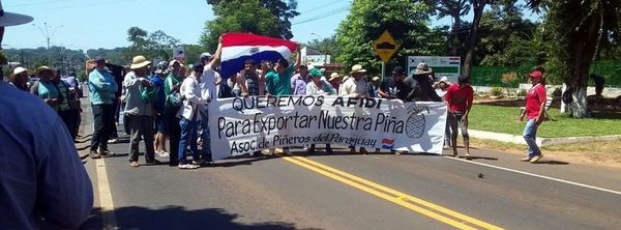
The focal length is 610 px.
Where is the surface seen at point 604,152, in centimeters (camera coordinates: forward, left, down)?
(1268, -610, 78)

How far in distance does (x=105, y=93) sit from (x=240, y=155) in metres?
2.62

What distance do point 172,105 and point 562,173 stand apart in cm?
637

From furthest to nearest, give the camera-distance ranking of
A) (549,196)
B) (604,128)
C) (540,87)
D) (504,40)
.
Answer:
1. (504,40)
2. (604,128)
3. (540,87)
4. (549,196)

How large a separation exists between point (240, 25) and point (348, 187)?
71.1m

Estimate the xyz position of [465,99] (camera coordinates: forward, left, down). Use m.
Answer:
(11.55, -2.92, -0.28)

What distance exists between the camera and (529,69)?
1549 inches

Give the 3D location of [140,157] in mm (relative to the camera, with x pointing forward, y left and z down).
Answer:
(10734, 2984, 753)

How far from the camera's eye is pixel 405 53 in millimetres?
39031

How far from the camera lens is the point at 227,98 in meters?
10.3

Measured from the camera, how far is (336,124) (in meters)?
11.7

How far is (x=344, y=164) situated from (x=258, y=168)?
144 cm

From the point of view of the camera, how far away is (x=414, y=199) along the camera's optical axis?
23.6 ft

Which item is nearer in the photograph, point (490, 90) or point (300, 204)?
point (300, 204)

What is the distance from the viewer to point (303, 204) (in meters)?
6.84

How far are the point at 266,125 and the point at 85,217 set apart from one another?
29.1 ft

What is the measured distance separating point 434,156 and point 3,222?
33.1ft

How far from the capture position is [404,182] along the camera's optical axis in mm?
8336

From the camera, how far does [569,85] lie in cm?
2136

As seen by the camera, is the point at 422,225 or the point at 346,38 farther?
the point at 346,38

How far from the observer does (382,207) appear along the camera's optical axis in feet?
22.0

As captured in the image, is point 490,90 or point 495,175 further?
point 490,90

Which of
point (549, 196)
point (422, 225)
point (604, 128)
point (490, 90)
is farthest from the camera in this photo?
point (490, 90)
